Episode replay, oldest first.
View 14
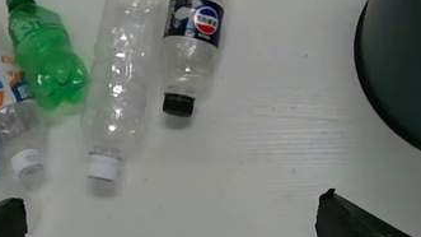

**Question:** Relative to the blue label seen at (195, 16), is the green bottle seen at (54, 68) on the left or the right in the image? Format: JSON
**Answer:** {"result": "left"}

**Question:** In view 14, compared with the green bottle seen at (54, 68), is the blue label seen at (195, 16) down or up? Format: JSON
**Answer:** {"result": "up"}

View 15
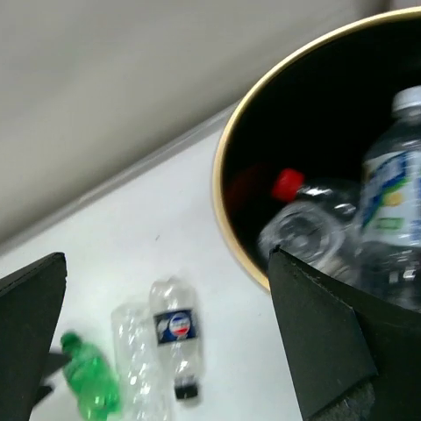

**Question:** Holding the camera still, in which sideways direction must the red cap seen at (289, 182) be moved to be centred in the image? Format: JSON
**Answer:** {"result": "left"}

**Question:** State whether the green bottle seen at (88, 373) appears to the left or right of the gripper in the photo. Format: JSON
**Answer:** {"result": "left"}

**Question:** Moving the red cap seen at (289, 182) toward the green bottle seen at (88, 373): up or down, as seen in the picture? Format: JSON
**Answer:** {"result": "down"}

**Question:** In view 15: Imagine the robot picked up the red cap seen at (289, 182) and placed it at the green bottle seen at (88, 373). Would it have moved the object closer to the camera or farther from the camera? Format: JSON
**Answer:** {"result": "farther"}

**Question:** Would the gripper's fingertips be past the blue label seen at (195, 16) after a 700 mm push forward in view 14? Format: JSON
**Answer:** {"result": true}

